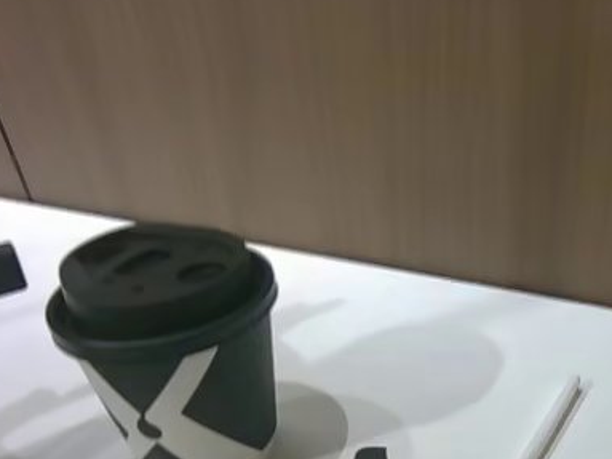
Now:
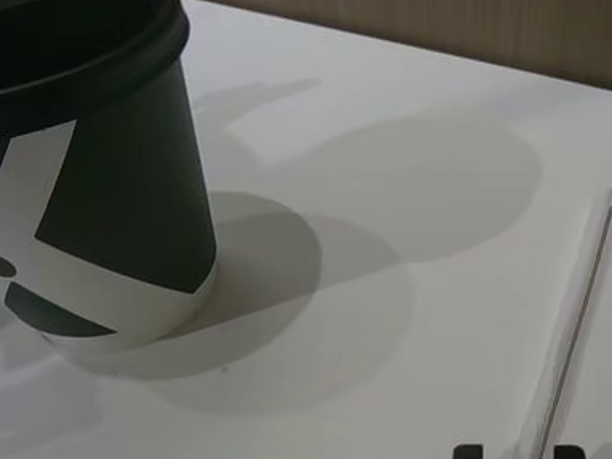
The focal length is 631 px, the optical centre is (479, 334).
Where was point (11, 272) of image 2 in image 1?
[158, 436]
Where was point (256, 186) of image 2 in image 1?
[301, 377]
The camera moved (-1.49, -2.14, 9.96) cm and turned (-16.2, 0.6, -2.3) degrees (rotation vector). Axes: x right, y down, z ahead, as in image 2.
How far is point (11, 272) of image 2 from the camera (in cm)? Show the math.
Same point in image 1: (158, 436)
Lens distortion: too large to triangulate
Estimated depth: about 16.5 cm
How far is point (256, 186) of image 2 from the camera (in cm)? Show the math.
Same point in image 1: (301, 377)
Lens distortion: small
With the camera's turn undone = (301, 377) rotated by (16.2, -0.6, 2.3) degrees = (292, 189)
Shift in x = 292 - 256 = 36 px
Pixels from centre = 292 - 479 = -187 px
Depth = (focal length * move right - pixels from centre * move ahead) / shift = (631 * (-1.49) - (-187) * 9.96) / 36 = (-940.19 - (-1862.52)) / 36 = 922.33 / 36 = 25.6 cm
